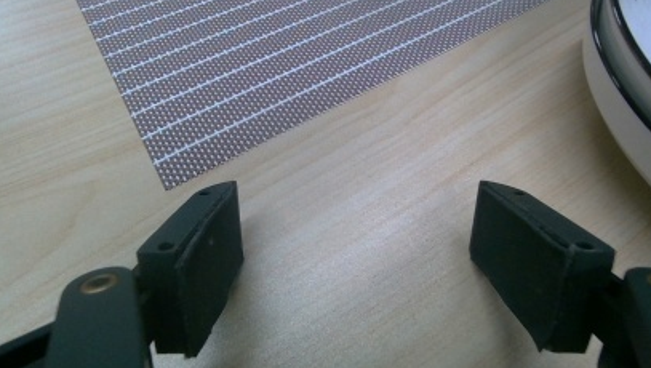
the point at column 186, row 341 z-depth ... 0.063m
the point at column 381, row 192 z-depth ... 0.116m
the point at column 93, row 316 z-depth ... 0.050m
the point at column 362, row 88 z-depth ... 0.138m
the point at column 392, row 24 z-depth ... 0.158m
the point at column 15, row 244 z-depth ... 0.106m
